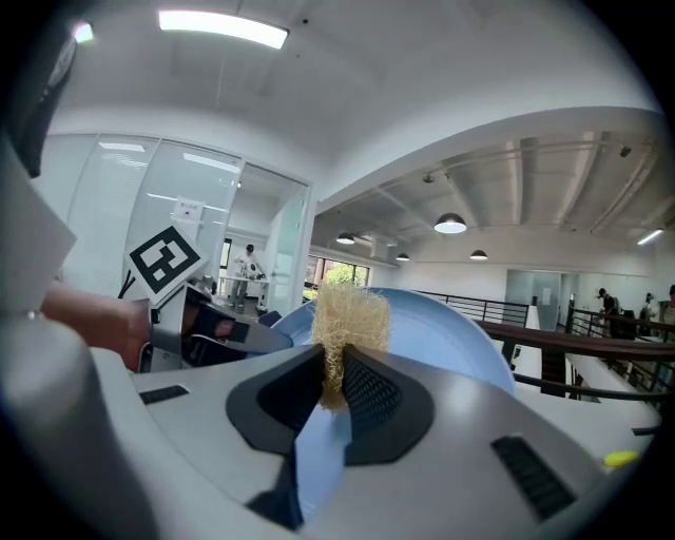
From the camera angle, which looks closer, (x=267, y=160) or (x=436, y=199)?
(x=267, y=160)

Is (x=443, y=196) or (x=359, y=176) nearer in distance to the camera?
(x=359, y=176)

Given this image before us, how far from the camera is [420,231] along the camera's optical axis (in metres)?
5.81

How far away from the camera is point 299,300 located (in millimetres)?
2102

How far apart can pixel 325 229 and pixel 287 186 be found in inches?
133.98

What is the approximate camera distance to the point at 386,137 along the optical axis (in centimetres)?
131.5

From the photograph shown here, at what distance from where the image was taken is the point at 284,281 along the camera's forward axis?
230.6cm

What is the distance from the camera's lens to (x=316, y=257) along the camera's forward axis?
607.6 centimetres

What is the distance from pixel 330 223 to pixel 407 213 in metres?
2.69

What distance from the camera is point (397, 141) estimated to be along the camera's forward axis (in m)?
1.20

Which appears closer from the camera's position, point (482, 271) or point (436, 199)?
point (436, 199)

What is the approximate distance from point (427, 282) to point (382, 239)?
298.1 centimetres

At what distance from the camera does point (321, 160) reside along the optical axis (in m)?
2.23

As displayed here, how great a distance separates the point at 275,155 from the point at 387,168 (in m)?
1.56

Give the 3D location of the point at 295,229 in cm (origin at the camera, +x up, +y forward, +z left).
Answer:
(56.2, 224.4, 60.5)

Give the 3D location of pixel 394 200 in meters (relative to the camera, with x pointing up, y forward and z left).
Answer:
(1.944, 4.267, -1.668)

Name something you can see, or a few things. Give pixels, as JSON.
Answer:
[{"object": "sponge", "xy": [345, 323]}, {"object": "plate", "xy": [452, 339]}]

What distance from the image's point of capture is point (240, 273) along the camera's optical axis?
11.961 ft
